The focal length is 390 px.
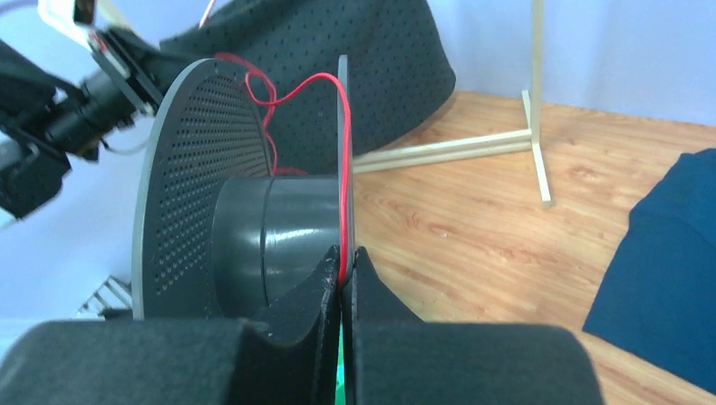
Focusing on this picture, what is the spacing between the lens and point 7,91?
1.224ft

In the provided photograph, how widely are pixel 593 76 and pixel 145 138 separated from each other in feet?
2.96

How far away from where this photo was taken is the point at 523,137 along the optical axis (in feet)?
2.25

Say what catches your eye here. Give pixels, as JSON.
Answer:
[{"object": "red cable", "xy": [347, 169]}]

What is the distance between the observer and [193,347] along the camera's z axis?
1.28 inches

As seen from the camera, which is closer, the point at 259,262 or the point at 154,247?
the point at 154,247

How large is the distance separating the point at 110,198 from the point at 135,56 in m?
0.54

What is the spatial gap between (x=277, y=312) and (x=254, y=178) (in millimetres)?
111

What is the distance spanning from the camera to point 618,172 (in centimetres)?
62.4

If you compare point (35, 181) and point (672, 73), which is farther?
point (672, 73)

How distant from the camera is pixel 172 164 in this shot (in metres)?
0.14

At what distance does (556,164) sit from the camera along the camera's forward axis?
26.43 inches

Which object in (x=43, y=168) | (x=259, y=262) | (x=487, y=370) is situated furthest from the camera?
(x=43, y=168)

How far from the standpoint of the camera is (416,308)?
0.61m

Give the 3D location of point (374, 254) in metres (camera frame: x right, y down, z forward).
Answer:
(0.030, 0.092, 0.692)

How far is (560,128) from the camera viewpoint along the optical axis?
28.14 inches

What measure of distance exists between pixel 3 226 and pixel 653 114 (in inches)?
37.11

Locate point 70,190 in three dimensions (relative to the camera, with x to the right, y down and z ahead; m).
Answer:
(-0.571, -0.023, 0.775)
